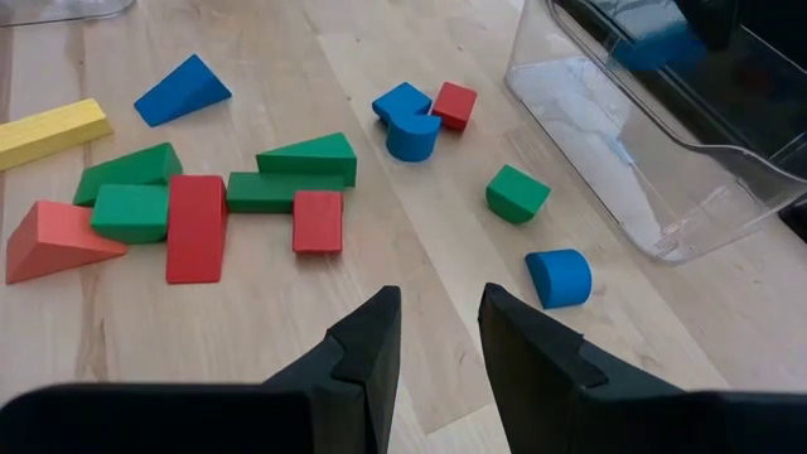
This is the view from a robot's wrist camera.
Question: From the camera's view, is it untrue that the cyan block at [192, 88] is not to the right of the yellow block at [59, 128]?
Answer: Yes

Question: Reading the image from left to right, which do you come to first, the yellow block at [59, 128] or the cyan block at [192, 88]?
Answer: The yellow block

